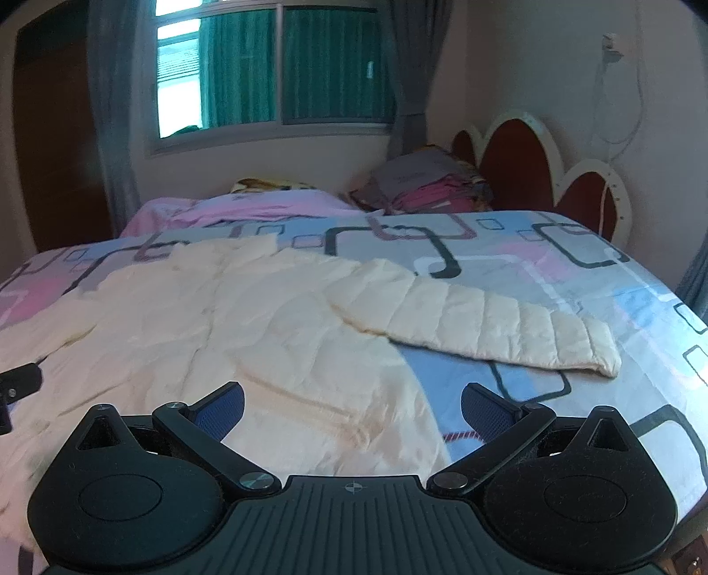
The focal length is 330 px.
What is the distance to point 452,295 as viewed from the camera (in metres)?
0.498

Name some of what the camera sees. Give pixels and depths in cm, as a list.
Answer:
- bed (553, 266): 63.8 cm

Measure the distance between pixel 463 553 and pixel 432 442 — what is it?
25.4 cm

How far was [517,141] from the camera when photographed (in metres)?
1.379

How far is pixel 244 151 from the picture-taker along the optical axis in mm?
1852

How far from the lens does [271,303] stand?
47.5 cm

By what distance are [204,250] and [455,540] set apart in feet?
2.156

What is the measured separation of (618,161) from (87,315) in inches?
63.77

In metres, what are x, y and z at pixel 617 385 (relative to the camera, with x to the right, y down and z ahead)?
(0.368, 0.114, 0.349)

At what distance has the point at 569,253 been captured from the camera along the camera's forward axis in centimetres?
70.1

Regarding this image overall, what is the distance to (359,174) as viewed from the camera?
2.091 metres

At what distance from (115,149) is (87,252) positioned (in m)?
1.375

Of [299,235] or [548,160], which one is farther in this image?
[548,160]

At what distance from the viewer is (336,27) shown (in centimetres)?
156.6

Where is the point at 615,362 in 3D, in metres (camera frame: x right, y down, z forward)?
(0.370, 0.083, 0.359)

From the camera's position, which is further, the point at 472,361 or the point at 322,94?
the point at 322,94

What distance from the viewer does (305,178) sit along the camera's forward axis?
202.4 cm

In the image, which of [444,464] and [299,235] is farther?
[299,235]
